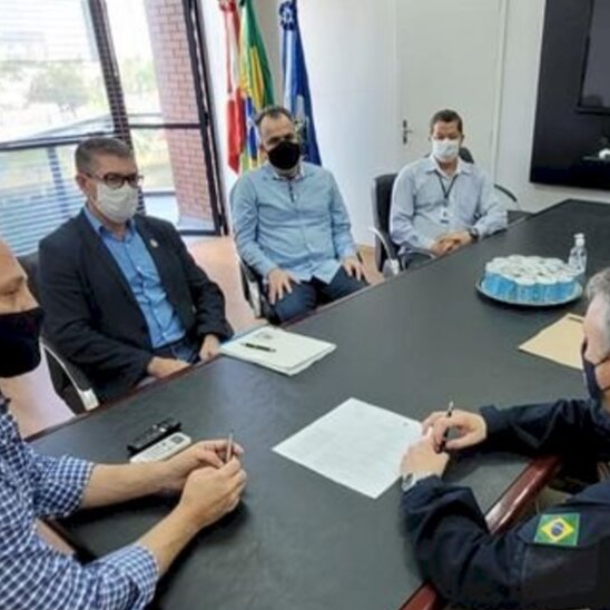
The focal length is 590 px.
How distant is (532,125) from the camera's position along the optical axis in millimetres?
3908

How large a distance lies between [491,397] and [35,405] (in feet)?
8.41

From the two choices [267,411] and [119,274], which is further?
[119,274]

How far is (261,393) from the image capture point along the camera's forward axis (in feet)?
4.63

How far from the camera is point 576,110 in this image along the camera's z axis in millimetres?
3643

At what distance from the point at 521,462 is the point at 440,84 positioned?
3.78 m

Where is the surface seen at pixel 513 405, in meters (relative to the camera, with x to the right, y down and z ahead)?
(0.46, 0.22, 1.23)

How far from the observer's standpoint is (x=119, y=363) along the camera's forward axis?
1970 millimetres

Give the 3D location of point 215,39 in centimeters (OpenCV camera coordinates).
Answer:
(-70, -216, 519)

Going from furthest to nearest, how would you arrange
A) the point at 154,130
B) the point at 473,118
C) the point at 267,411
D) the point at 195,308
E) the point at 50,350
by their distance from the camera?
the point at 154,130
the point at 473,118
the point at 195,308
the point at 50,350
the point at 267,411

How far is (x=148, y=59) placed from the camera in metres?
5.21

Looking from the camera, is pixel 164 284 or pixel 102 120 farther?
pixel 102 120

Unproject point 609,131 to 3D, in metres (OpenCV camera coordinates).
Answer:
(1.89, -1.06, 3.54)

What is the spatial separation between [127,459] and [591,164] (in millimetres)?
3494

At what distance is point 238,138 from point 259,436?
4.27 metres

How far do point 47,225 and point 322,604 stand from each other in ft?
15.1

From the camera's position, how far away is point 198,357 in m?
2.26

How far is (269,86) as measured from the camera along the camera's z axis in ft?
16.6

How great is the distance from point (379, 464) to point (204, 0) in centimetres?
498

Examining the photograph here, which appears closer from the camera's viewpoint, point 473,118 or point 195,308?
point 195,308

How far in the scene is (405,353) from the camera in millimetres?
1537

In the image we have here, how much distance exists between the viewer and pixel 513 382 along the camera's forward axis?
1349 mm

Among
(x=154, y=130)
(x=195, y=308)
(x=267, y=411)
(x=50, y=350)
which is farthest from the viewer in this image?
(x=154, y=130)
